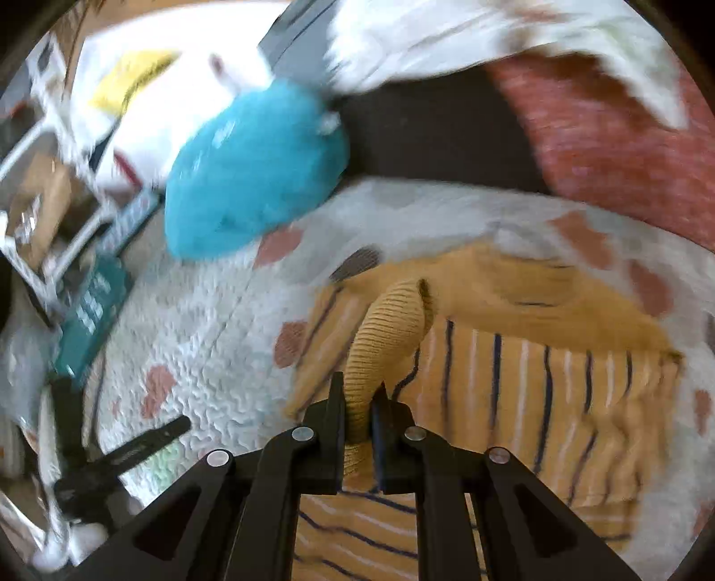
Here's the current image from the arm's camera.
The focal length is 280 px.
Find the distance between point (311, 515) and the camera.
19.4 centimeters

Which is further into the scene, point (446, 270) or the teal cushion?
the teal cushion

Checking: how far is point (144, 302) from my camera right now?
45.5 centimeters

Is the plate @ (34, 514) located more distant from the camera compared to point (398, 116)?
no plate visible

